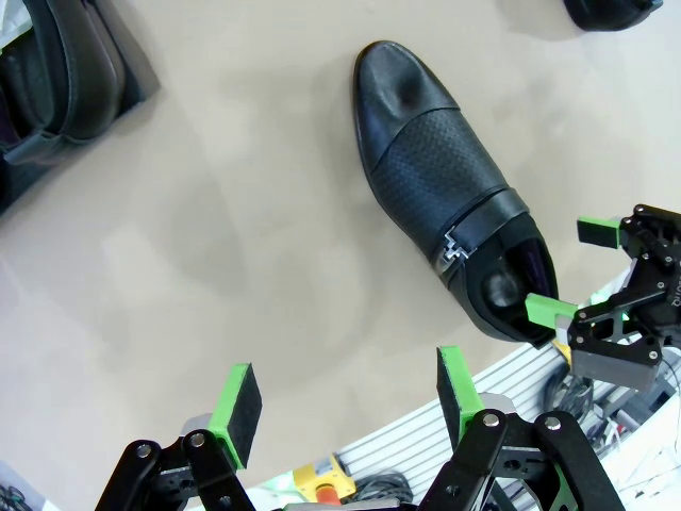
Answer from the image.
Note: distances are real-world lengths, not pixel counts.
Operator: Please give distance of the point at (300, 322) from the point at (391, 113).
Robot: 19.4 cm
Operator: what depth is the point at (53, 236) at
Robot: 27.1 cm
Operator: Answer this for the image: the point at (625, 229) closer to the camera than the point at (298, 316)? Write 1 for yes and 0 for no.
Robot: 1
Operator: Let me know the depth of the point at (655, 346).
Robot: 16.3 cm
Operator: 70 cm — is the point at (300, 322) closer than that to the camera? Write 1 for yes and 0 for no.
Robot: 1
